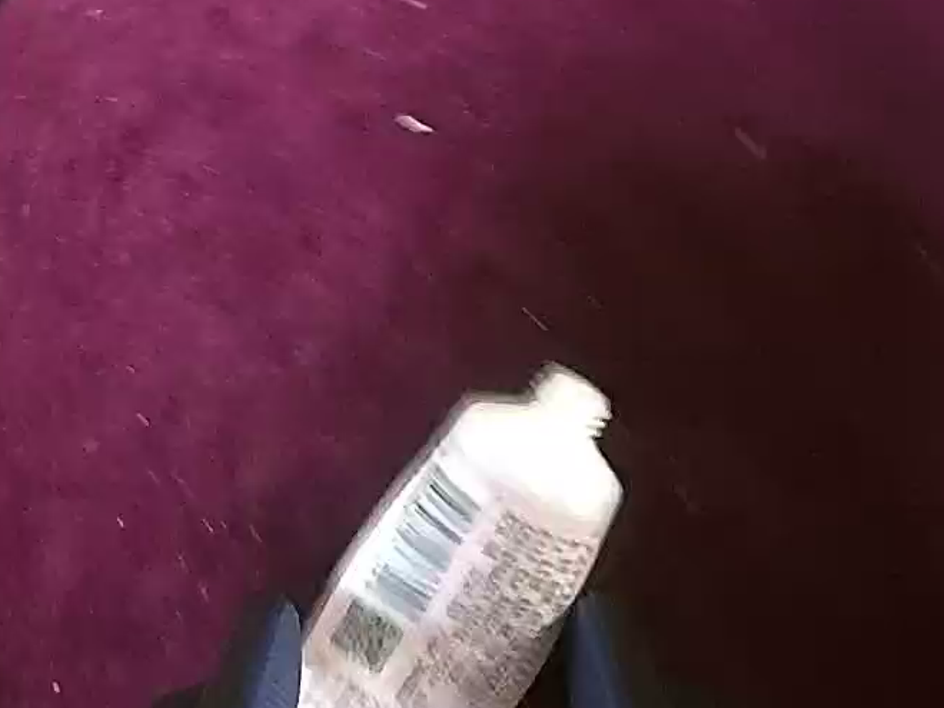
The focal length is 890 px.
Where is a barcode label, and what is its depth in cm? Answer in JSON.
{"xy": [436, 518], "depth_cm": 11.7}
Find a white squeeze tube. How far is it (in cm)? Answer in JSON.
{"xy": [444, 608], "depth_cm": 11.7}
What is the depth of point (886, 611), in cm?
10.9
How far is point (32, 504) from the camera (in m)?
0.184
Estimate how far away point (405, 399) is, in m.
0.147
